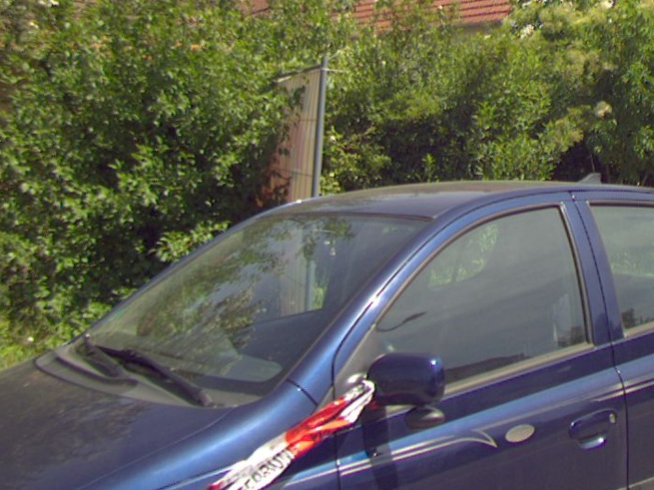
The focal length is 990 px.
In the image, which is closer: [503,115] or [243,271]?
[243,271]

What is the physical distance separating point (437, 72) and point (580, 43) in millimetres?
3163

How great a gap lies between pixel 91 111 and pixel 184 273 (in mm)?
3334

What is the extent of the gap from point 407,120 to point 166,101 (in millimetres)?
3317

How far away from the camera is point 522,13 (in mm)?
12800

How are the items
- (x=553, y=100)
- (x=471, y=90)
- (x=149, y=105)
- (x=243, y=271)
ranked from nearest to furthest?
(x=243, y=271), (x=149, y=105), (x=471, y=90), (x=553, y=100)

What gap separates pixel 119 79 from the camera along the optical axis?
771 centimetres

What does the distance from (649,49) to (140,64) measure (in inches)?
231

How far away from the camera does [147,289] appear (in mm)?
3591

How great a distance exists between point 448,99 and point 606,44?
7.22 feet

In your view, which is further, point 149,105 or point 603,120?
point 603,120

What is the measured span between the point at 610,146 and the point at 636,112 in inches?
19.3

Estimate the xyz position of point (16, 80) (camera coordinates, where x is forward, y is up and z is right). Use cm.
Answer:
(623, 98, -187)

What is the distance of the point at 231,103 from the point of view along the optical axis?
666 cm

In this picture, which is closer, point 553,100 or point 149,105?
point 149,105

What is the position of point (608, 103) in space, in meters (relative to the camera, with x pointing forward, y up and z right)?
(10.11, 1.43, 2.97)

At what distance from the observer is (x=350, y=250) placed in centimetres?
301

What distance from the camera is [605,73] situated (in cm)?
1044

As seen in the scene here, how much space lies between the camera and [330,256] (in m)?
2.91

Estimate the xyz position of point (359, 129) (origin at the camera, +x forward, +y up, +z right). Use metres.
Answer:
(9.24, 1.05, 0.32)

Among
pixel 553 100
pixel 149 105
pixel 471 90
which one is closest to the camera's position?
pixel 149 105

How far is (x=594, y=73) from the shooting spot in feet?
34.0

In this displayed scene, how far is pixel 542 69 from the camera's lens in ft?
37.1
